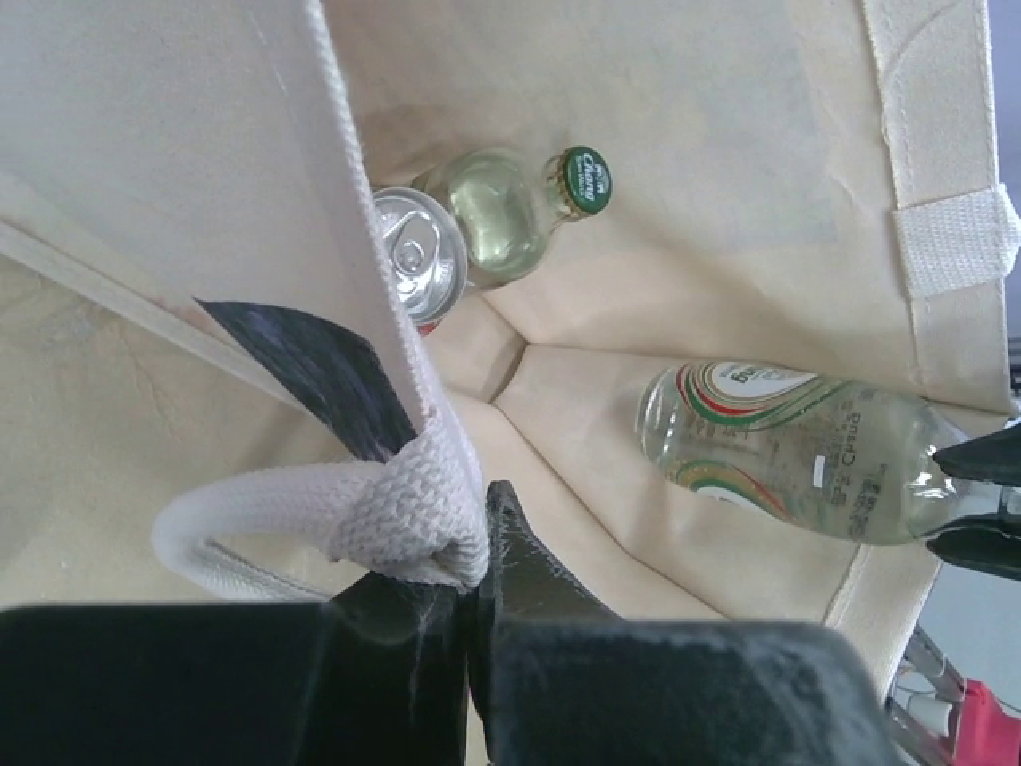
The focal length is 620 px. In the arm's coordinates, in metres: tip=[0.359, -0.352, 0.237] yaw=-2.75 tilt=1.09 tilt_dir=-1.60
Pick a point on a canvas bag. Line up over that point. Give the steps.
Canvas bag: pixel (800, 150)
Going straight down, the gripper lands at: (238, 473)
Error right in the image ~ 0.143 m
Error up in the image ~ 0.129 m
Image right, in the arm's axes = (cos(yaw), sin(yaw)) = (cos(-2.75), sin(-2.75)) = (-0.924, -0.382)
Image up, in the arm's axes = (-sin(yaw), cos(yaw)) = (0.382, -0.924)
Move = error right * image right + error up * image up = 0.143 * (-0.924, -0.382) + 0.129 * (0.382, -0.924) = (-0.083, -0.174) m
New position = tip + move = (0.359, -0.352) + (-0.083, -0.174) = (0.276, -0.526) m
Distance to move = sqrt((-0.083)**2 + (-0.174)**2) = 0.193 m
Lined up already (within 0.02 m)? 0.193 >= 0.02, so no
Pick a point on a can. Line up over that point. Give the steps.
Can: pixel (423, 240)
Going straight down, the gripper lands at: (238, 473)
Error right in the image ~ 0.036 m
Error up in the image ~ 0.098 m
Image right, in the arm's axes = (cos(yaw), sin(yaw)) = (cos(-2.75), sin(-2.75)) = (-0.924, -0.382)
Image up, in the arm's axes = (-sin(yaw), cos(yaw)) = (0.382, -0.924)
Move = error right * image right + error up * image up = 0.036 * (-0.924, -0.382) + 0.098 * (0.382, -0.924) = (0.004, -0.104) m
New position = tip + move = (0.359, -0.352) + (0.004, -0.104) = (0.363, -0.456) m
Distance to move = sqrt(0.004**2 + (-0.104)**2) = 0.104 m
Lined up already (within 0.02 m)? 0.104 >= 0.02, so no
